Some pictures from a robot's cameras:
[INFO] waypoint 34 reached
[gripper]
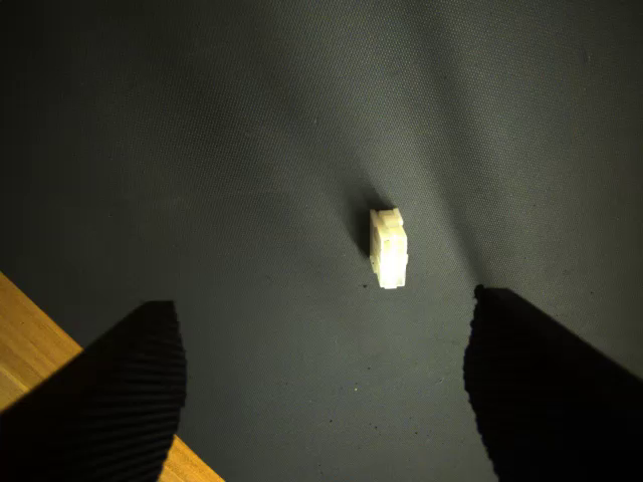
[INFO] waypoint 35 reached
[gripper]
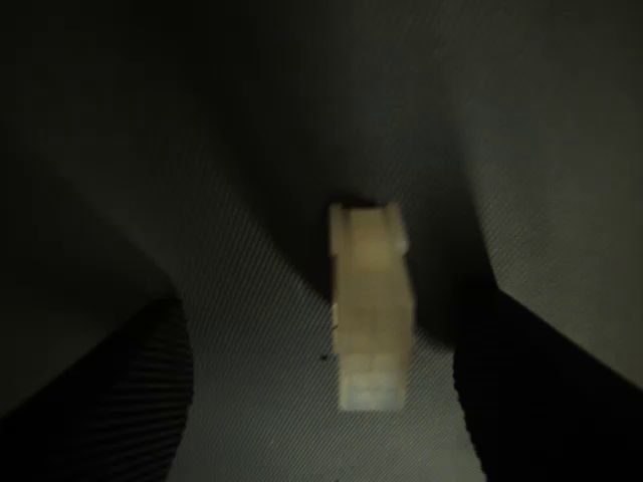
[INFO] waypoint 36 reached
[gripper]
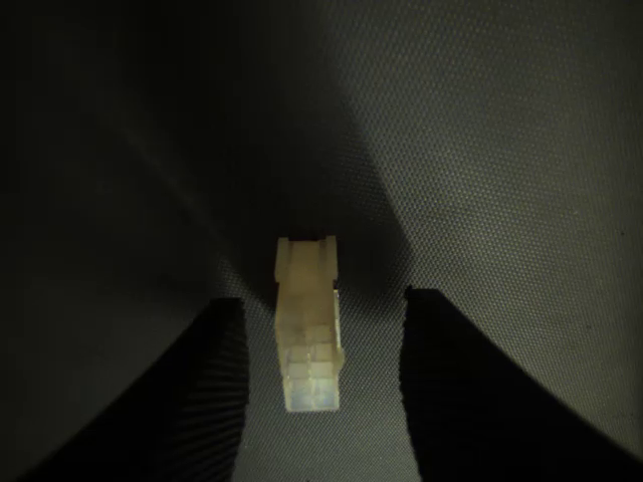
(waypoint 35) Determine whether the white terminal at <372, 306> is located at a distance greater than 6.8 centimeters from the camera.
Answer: yes
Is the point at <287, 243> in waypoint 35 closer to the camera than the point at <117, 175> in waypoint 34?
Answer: yes
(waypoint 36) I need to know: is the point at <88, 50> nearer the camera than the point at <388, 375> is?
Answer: yes
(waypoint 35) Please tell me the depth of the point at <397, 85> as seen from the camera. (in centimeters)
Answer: ~9.7 centimeters
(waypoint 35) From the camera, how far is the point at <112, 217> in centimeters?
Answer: ~10.8 centimeters
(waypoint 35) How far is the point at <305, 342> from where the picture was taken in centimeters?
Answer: ~12.6 centimeters
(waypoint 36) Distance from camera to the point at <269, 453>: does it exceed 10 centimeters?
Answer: yes
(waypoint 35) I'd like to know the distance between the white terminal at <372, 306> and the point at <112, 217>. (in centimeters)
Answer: ~4.9 centimeters
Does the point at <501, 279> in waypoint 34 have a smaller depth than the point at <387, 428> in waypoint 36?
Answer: no
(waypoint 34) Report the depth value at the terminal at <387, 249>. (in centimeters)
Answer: ~20.7 centimeters
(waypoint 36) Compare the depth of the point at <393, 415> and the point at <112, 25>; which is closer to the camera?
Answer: the point at <112, 25>
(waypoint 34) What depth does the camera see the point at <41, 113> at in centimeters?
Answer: ~20.4 centimeters
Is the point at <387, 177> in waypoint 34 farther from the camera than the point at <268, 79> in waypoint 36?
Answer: yes
